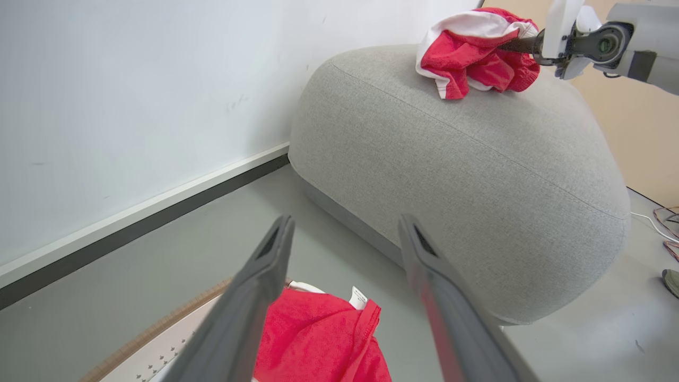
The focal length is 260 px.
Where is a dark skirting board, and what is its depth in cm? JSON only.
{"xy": [160, 218], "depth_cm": 48.8}
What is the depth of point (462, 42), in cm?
36.8
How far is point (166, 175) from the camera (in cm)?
45.5
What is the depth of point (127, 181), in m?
0.401
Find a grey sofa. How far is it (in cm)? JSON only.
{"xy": [461, 158], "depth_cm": 35.9}
